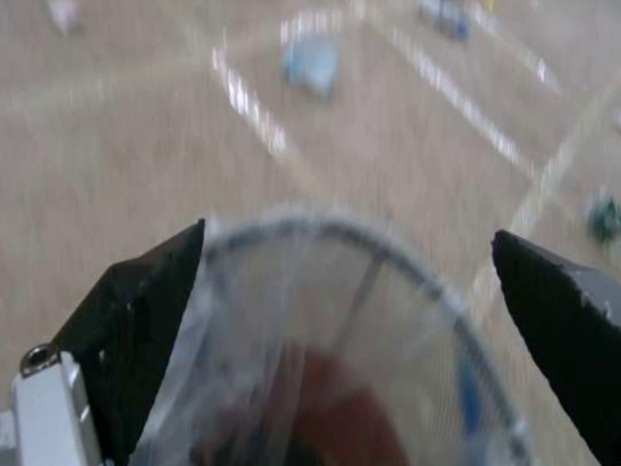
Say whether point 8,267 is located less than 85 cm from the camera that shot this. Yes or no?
Yes
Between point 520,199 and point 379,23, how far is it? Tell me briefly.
Straight line: 52.0 cm.
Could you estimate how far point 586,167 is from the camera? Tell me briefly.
101.5 cm from the camera.
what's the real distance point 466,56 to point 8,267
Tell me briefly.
Around 115.8 cm, point to point.
